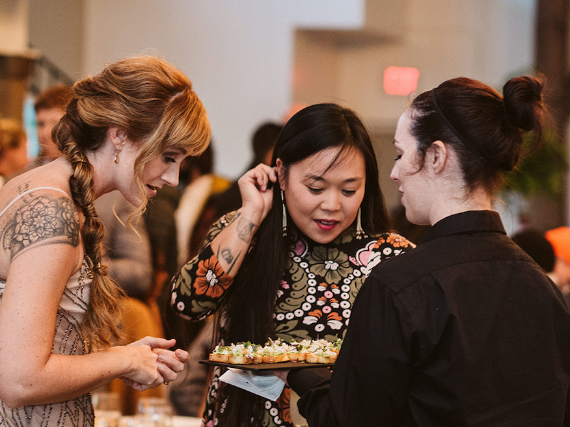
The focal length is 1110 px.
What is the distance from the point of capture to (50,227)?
71.4 inches

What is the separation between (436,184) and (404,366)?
31 cm

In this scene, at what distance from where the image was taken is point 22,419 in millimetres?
1903

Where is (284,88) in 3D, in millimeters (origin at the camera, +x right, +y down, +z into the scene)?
(-10, -1110, 9934)

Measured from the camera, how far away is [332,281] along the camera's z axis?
2404 mm

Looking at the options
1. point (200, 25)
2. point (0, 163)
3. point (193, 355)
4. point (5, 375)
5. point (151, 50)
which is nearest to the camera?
point (5, 375)

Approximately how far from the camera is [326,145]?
2386 mm

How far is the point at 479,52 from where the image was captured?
1075 centimetres

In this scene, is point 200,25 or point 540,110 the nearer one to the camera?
point 540,110

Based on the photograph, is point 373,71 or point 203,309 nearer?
point 203,309

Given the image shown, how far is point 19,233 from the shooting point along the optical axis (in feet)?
5.96

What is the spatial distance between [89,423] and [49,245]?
408 mm

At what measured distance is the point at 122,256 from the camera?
438cm

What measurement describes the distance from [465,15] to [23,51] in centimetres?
533

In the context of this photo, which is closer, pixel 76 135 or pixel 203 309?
pixel 76 135

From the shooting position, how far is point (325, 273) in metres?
2.41

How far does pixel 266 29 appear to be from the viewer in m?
10.0

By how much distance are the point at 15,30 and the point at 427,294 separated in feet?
17.6

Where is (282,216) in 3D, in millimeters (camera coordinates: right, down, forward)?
(-5, 6, 2440)

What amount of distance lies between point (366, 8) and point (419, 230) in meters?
5.11

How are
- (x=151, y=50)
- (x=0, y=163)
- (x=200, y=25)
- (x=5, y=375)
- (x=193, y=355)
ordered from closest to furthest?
1. (x=5, y=375)
2. (x=151, y=50)
3. (x=193, y=355)
4. (x=0, y=163)
5. (x=200, y=25)

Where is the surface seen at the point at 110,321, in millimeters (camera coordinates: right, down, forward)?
(-317, 196, 2008)

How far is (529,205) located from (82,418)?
8.71m
